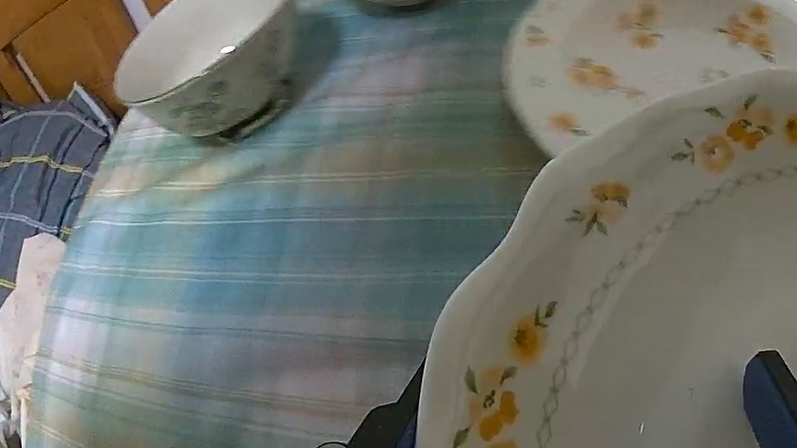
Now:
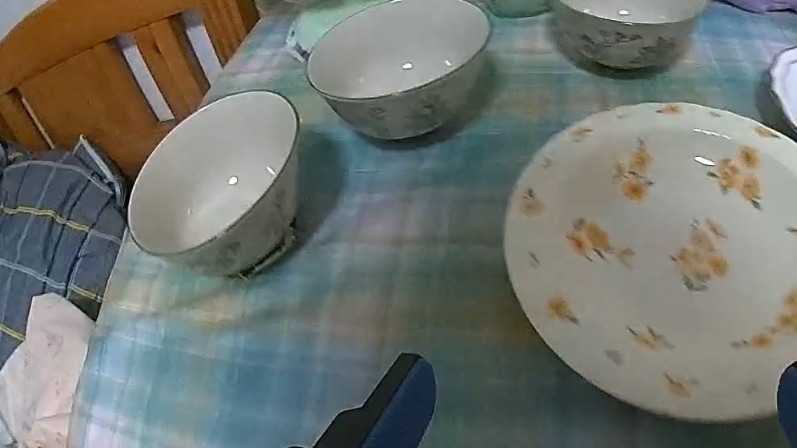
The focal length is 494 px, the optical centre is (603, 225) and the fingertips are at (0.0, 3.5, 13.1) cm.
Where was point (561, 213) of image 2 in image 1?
[567, 48]
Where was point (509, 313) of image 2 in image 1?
[512, 150]
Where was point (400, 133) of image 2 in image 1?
out of view
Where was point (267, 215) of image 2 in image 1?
[259, 56]
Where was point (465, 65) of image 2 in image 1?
out of view
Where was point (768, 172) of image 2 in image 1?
[779, 28]
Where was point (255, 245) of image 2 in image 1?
[243, 88]
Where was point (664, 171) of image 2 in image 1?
[672, 23]
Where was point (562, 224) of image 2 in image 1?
[568, 57]
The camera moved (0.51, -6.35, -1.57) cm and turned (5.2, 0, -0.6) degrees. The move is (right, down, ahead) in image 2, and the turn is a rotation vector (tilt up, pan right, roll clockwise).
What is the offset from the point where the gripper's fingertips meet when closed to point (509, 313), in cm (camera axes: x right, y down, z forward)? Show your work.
Match in image 1: (512, 150)
Lens distortion: small
Without the rotation = (512, 150) rotated by (-5.2, 0, 0.6) degrees = (513, 194)
Parallax in y = 194 − 313 = -119 px
Pixels from centre = 194 − 225 = -31 px
Depth = (focal length × move down − pixels from centre × move ahead) / parallax = (494 × (-6.35) − (-31) × (-1.57)) / (-119) = (-3136.9 − 48.67) / (-119) = -3185.57 / (-119) = 26.8 cm
Right of the camera ≈ -5.3 cm
Down from the camera ≈ 4.9 cm
Offset = (right, down, depth) − fingertips = (-5.3, 4.9, 26.8) − (0.0, 3.5, 13.1) = (-5.3, 1.4, 13.7) cm
If I closed now, would that point be between the fingertips? no
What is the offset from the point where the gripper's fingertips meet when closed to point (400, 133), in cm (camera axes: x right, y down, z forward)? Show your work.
Match in image 1: out of view, so can't triangulate
Estimated depth ≈ 29.6 cm
Right of the camera ≈ -13.2 cm
Down from the camera ≈ -5.9 cm
Offset = (right, down, depth) − fingertips = (-13.2, -5.9, 29.6) − (0.0, 3.5, 13.1) = (-13.2, -9.4, 16.5) cm
If I closed now, would that point be between the fingertips? no
